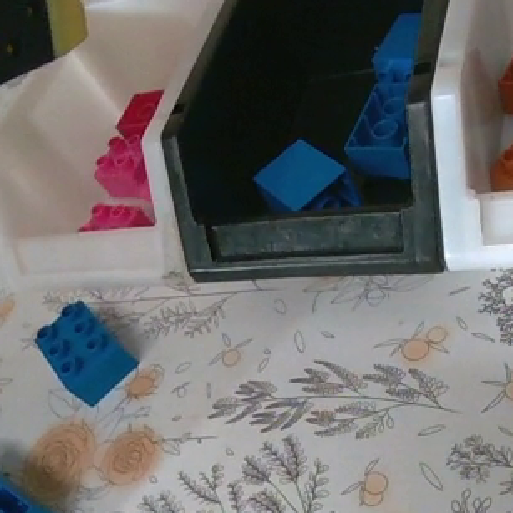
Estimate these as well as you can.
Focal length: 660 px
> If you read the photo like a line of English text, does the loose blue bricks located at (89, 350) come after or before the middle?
before
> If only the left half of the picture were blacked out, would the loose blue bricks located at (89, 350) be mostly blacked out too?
yes
